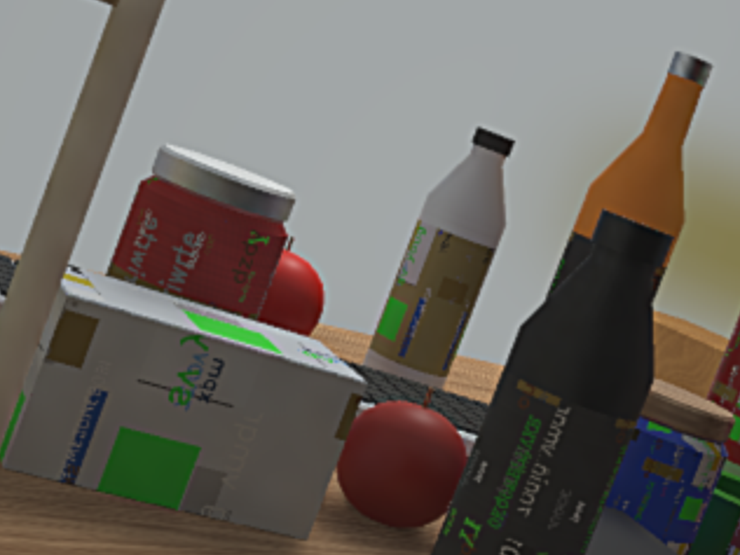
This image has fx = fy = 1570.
Between pixel (654, 497) and the bottle at pixel (546, 457), the one closer to the camera is the bottle at pixel (546, 457).
Straight-line distance, pixel (654, 497) to the bottle at pixel (546, 457): 21.4 cm.
Pixel (610, 343) is at a depth of 58.2 cm.
The photo places pixel (118, 368) at a depth of 62.7 cm.
Relative to the camera, pixel (254, 474) sits at a depth of 65.6 cm.
